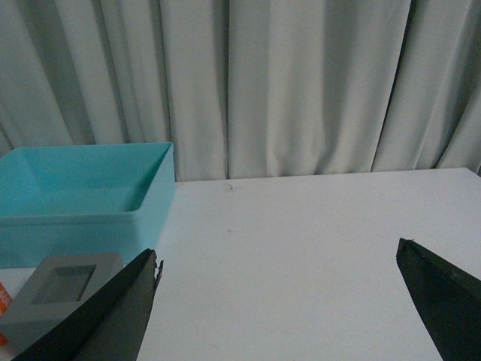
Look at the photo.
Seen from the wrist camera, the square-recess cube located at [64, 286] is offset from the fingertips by 8.5 inches to the left.
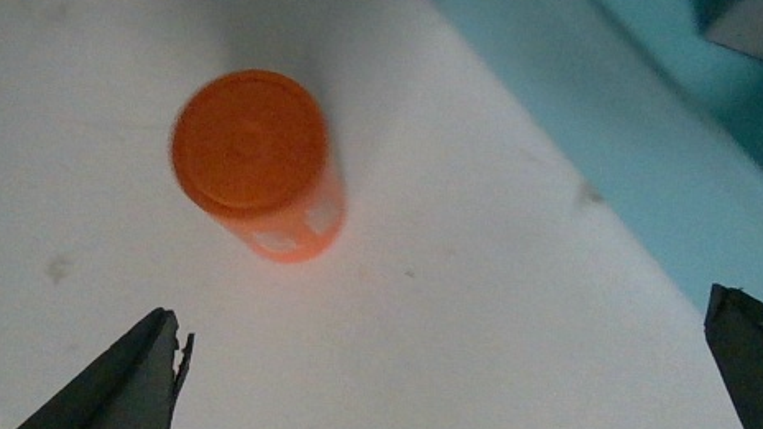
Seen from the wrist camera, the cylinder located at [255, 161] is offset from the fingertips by 1.5 inches to the left.
